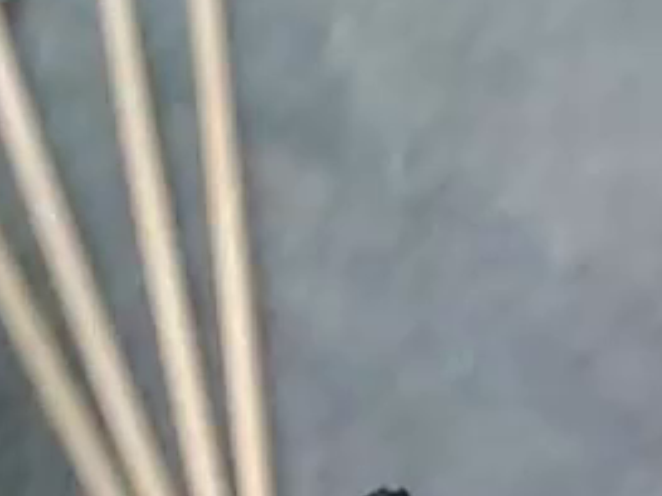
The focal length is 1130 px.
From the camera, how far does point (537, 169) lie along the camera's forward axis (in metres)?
0.260

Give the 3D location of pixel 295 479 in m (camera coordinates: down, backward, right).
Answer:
(0.051, -0.251, -0.008)

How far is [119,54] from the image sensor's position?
285 millimetres

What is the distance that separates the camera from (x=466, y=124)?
0.872 feet

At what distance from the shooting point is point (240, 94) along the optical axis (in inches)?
10.95

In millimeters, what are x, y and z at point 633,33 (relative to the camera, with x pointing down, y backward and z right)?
(-50, -264, 71)

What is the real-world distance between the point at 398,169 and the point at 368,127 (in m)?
0.013

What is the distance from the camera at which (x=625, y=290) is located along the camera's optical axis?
0.813ft

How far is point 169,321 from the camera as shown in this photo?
0.262 meters

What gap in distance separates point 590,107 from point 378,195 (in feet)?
0.174

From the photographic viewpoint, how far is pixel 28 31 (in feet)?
0.959

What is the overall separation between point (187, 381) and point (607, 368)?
0.307 feet

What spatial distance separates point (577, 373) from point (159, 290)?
96 millimetres

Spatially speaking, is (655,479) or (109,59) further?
(109,59)

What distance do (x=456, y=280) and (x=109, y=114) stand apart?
0.302 feet

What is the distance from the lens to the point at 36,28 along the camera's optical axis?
0.292 meters

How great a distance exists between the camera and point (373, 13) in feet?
0.911

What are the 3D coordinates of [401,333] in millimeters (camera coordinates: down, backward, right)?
(19, -255, 16)

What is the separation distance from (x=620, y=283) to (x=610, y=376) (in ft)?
0.070
